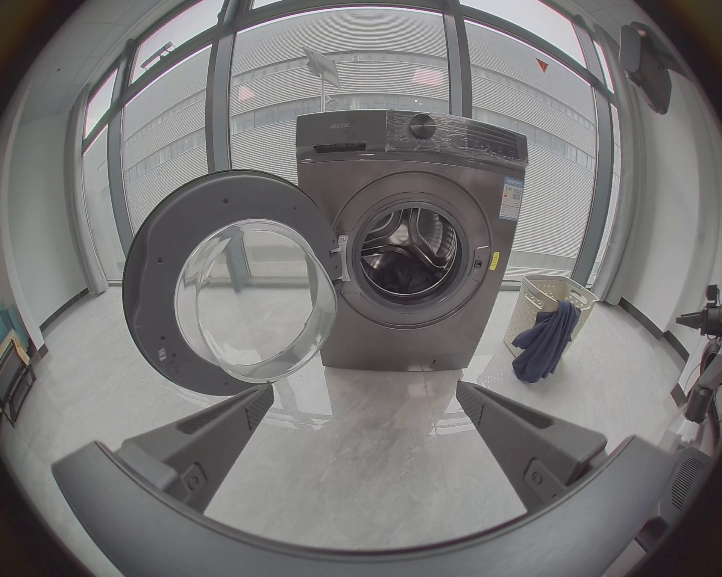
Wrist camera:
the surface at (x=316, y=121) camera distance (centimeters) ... 36
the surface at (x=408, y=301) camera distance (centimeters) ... 61
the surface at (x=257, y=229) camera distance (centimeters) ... 30
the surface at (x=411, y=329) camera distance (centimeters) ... 62
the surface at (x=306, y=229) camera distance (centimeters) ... 38
